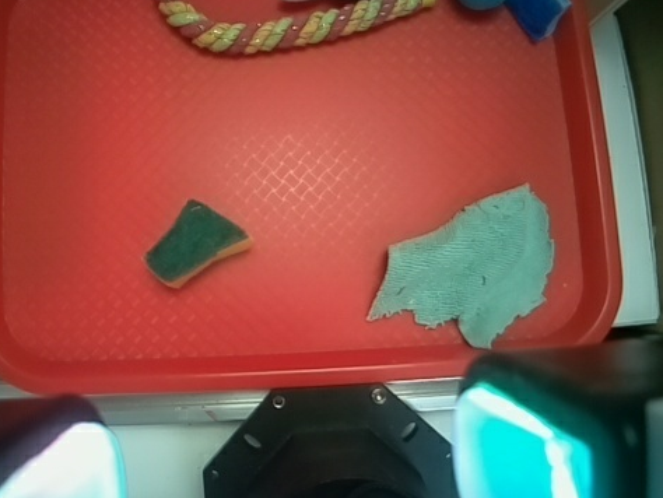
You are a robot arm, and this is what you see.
> Of pixel (358, 404) and pixel (521, 2), which one is farther from the camera?
Pixel (521, 2).
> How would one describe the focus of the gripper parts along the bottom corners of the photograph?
Blurry and out of focus
> how far apart the red textured plastic tray near (66, 114) and pixel (521, 2)
Give it in centimetres. Roughly is fine. Write numbers in words.
Thirty-two centimetres.
> how far away is the red textured plastic tray near (66, 114) from the camera in this shot
Give it in centimetres. Roughly is fine. Write numbers in words.
Twenty-nine centimetres.
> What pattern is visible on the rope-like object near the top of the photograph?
Twisted, multicoloured diagonal stripes
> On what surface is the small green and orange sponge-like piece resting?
It is resting on a red plastic tray.
> What's the z-distance of pixel (160, 452) from the camera? Give it in centimetres. Roughly is fine. Write numbers in words.
Twenty-seven centimetres.
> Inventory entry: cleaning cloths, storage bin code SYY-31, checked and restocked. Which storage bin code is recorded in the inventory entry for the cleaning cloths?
The recorded storage bin code is SYY-31.
